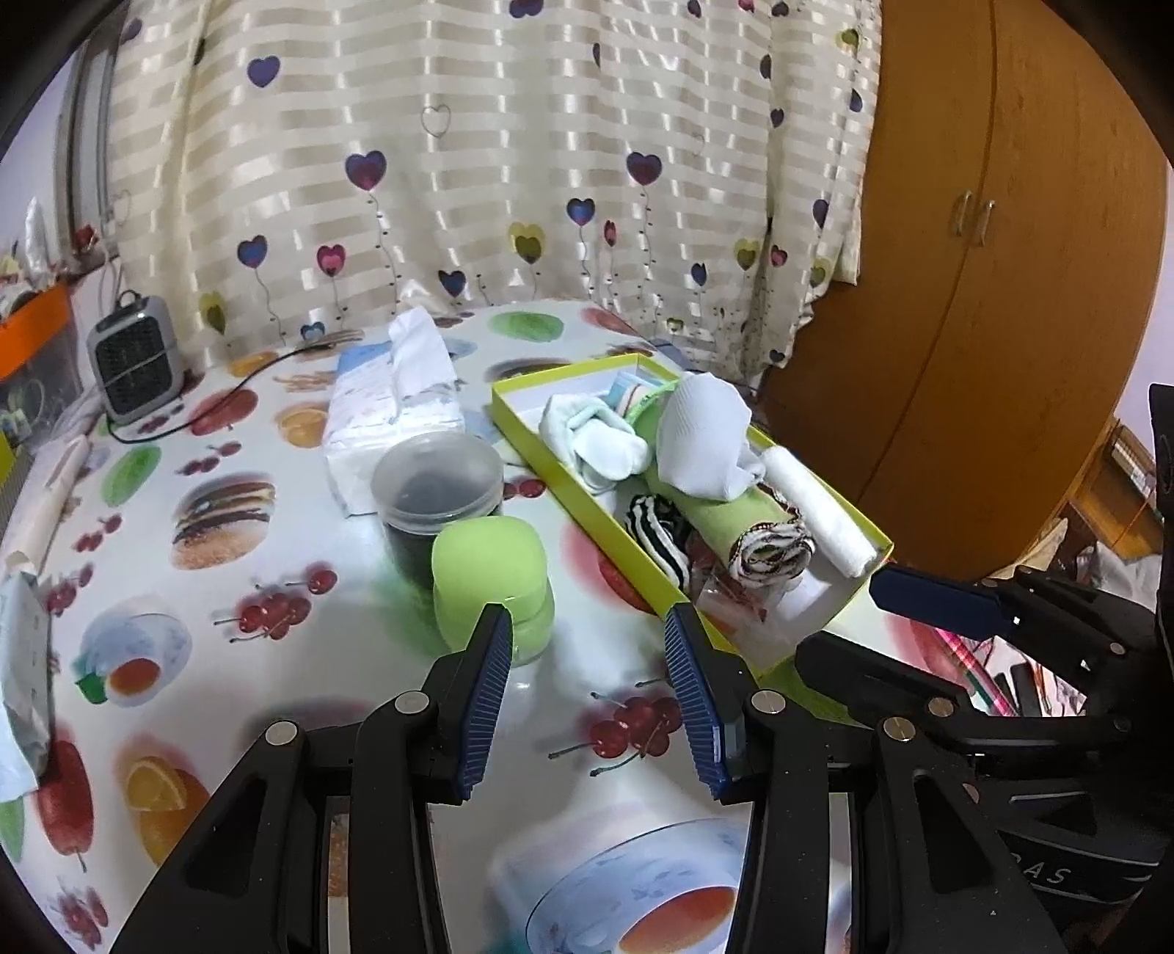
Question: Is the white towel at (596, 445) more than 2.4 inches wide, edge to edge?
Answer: no

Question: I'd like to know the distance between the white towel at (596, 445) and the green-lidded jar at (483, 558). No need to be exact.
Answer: 5 inches

